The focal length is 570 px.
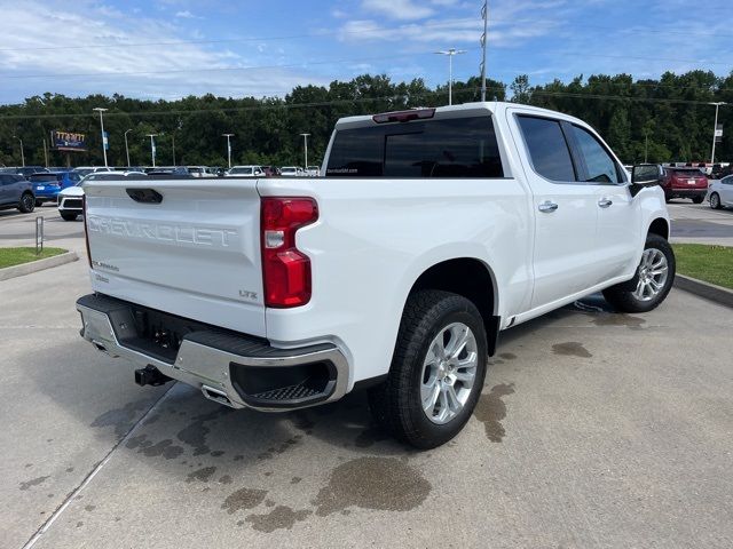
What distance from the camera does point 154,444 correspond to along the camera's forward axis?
3500 millimetres

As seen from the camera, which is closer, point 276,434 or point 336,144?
point 276,434

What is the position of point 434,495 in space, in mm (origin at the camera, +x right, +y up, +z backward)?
(344, -1118, -2861)

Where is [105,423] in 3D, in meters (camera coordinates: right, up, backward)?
(-1.74, -1.00, -3.80)

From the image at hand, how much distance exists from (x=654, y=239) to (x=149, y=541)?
551 centimetres

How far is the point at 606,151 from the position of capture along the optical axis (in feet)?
16.8

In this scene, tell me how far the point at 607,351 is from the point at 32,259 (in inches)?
382

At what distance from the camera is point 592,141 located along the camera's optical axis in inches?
196

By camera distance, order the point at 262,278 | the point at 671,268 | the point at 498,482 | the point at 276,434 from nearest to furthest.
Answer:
the point at 262,278, the point at 498,482, the point at 276,434, the point at 671,268

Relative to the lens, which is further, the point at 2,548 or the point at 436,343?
the point at 436,343

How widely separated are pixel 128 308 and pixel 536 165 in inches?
115

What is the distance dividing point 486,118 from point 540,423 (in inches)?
82.4

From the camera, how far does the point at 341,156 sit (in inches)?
195

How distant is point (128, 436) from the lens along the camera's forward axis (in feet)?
11.9

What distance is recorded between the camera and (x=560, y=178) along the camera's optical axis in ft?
14.3

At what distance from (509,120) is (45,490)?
3626mm

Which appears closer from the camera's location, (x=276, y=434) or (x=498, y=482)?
(x=498, y=482)

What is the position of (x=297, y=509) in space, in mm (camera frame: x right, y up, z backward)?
(-340, -1155, -2783)

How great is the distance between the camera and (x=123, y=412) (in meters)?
3.97

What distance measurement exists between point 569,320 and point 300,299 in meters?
4.27

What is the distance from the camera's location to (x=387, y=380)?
9.79 ft

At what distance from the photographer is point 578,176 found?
4602mm

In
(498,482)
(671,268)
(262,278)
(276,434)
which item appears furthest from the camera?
(671,268)
